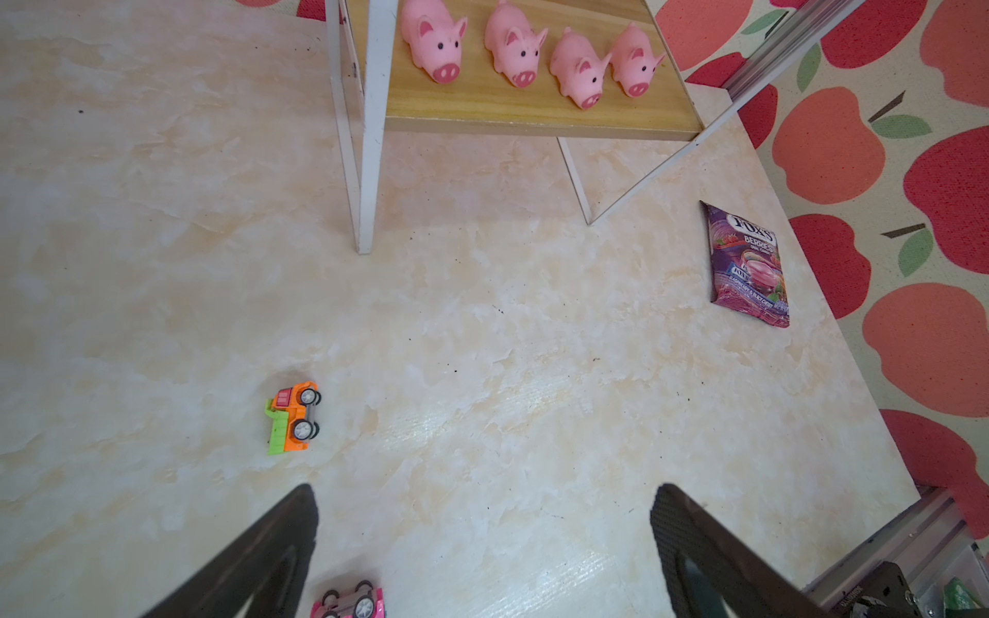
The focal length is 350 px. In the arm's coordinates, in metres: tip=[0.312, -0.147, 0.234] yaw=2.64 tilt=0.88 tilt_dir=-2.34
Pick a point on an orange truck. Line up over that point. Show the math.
Orange truck: pixel (290, 408)
Where the gripper would land: (402, 467)
Gap right in the image ≈ -0.088 m
Gap up in the image ≈ 0.040 m
Image right, in the arm's axes = (cos(yaw), sin(yaw)) = (cos(2.64), sin(2.64)) = (-0.877, 0.481)
Image up, in the arm's axes = (-sin(yaw), cos(yaw)) = (-0.481, -0.877)
Move = gap right × image right + gap up × image up = -0.088 × (-0.877, 0.481) + 0.040 × (-0.481, -0.877) = (0.058, -0.077) m
Goal = tip + move = (0.312, -0.147) + (0.058, -0.077) = (0.370, -0.224) m
Length of the move = √(0.058² + (-0.077)²) = 0.096 m
Lined up already (within 0.02 m)? 0.096 ≥ 0.02, so no
